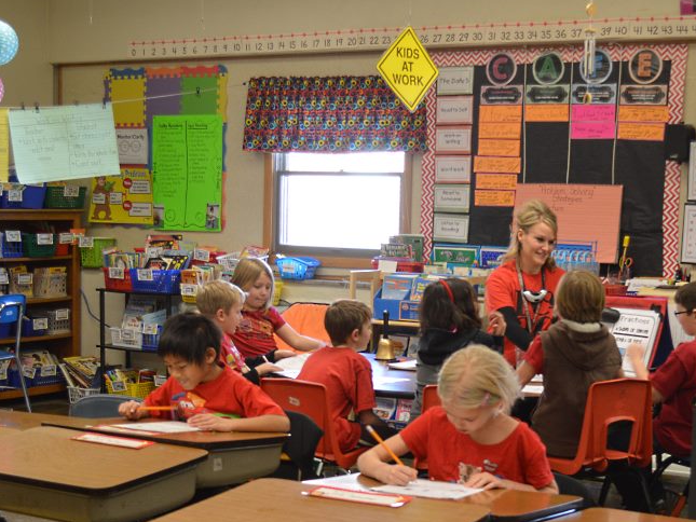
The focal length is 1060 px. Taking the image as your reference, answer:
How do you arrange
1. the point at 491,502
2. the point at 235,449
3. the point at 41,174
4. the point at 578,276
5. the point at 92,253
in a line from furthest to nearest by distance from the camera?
the point at 92,253, the point at 41,174, the point at 578,276, the point at 235,449, the point at 491,502

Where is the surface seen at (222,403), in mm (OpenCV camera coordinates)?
(-423, 484, 3561)

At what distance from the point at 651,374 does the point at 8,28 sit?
14.5 feet

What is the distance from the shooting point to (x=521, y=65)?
23.6ft

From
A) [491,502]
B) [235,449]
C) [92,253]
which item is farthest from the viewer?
[92,253]

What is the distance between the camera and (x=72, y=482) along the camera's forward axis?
259 centimetres

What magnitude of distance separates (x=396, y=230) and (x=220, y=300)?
131 inches

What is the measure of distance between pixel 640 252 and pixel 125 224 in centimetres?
410

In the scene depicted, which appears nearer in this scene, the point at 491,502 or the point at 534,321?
the point at 491,502

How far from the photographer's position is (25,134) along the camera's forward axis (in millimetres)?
7365

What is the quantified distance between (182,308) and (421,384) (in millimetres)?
3861

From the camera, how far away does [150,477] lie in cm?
271

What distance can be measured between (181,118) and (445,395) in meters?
5.89

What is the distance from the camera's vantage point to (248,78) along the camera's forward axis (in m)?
8.12

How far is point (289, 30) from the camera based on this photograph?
7921mm

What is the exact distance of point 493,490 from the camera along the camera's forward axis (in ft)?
9.02

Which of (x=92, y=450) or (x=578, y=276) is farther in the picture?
(x=578, y=276)

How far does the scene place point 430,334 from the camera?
4512mm

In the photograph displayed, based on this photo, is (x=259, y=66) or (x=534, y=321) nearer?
(x=534, y=321)

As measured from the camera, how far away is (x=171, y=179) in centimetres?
841

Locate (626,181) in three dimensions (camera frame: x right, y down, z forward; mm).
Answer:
(1806, -515, 6988)

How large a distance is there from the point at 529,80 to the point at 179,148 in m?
2.83

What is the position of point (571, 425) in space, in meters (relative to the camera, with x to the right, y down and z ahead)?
(0.87, 0.65, 4.20)
